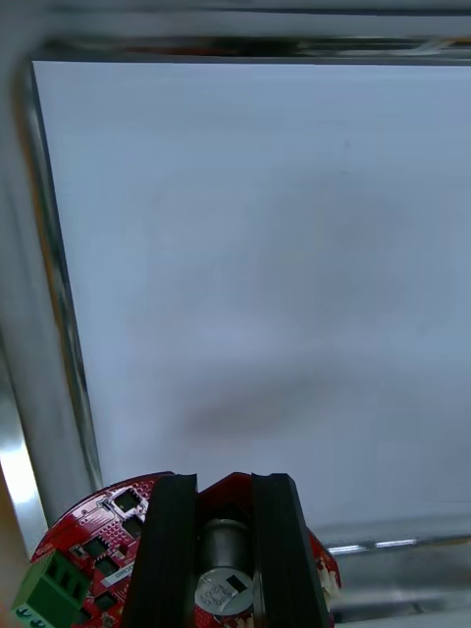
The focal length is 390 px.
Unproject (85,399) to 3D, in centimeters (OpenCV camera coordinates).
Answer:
(-5.8, 4.0, 16.0)

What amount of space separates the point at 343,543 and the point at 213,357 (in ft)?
0.416

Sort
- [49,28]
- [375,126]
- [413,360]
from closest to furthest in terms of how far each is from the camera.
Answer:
[49,28] < [375,126] < [413,360]

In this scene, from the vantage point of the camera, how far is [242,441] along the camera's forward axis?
17.3 cm

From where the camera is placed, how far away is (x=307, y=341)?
15.9 cm

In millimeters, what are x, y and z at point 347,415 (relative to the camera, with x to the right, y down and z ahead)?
(55, 50, 173)

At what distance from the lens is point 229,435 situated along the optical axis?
17.1cm

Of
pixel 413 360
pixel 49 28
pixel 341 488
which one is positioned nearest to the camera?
pixel 49 28

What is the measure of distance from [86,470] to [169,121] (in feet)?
0.487

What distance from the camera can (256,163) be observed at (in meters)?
0.135

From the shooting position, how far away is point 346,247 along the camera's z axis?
0.147 m

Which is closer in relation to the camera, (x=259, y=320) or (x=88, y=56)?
(x=88, y=56)

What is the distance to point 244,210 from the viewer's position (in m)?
0.140

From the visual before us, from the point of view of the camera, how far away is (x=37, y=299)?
0.133 metres

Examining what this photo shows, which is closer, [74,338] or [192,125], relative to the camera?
[192,125]

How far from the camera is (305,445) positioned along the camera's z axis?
0.580 feet

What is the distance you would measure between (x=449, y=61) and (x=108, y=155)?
0.394 feet

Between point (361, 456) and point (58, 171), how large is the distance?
0.579ft

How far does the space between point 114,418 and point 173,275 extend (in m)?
0.068

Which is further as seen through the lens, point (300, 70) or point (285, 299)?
point (285, 299)

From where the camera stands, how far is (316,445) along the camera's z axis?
177 millimetres

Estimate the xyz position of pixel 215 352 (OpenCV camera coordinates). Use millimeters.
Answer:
(-4, 20, 157)

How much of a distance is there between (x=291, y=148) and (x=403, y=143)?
0.041 m
